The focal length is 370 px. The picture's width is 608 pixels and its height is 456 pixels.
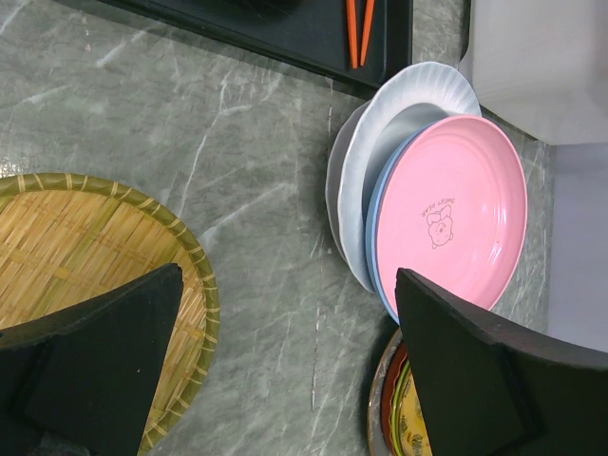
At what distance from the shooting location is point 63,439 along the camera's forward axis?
0.08 meters

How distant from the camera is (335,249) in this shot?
0.35 meters

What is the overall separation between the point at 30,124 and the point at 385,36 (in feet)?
1.10

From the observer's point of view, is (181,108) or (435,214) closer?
(181,108)

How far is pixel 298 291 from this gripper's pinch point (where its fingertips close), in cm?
18.3

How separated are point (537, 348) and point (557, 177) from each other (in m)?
0.81

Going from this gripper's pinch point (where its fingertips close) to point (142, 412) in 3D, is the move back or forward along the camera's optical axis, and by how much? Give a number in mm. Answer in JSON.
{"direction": "back", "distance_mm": 34}

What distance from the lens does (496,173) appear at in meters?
0.36

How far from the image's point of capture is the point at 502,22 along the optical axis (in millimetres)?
444

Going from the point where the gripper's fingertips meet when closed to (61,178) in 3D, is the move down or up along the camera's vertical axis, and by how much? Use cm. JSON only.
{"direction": "up", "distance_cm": 4.6}

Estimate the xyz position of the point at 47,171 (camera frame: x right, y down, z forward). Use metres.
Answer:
(-0.147, -0.034, 0.212)

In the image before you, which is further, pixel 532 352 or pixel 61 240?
pixel 61 240

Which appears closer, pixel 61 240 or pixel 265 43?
pixel 61 240

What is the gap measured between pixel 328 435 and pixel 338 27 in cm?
39.0

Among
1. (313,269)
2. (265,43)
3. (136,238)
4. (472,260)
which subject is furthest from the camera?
(472,260)

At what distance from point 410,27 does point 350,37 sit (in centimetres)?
7.8

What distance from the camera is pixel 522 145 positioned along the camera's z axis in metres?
0.62

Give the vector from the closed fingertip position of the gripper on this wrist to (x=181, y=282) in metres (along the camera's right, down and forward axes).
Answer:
(-0.043, 0.004, 0.003)

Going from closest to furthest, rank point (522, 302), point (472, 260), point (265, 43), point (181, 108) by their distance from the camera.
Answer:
point (181, 108), point (265, 43), point (472, 260), point (522, 302)

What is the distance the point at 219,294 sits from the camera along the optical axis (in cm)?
28.1

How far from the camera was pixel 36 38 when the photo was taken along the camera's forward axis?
0.21m

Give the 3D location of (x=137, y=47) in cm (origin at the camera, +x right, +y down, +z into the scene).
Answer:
(-10.8, -11.9, 24.0)

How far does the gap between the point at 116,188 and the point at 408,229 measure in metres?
0.23

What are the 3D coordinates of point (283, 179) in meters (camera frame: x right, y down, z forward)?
(-0.016, -0.043, 0.315)

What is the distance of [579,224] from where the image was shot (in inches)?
28.31

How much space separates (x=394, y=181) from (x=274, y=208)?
102mm

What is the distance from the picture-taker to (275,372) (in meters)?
0.32
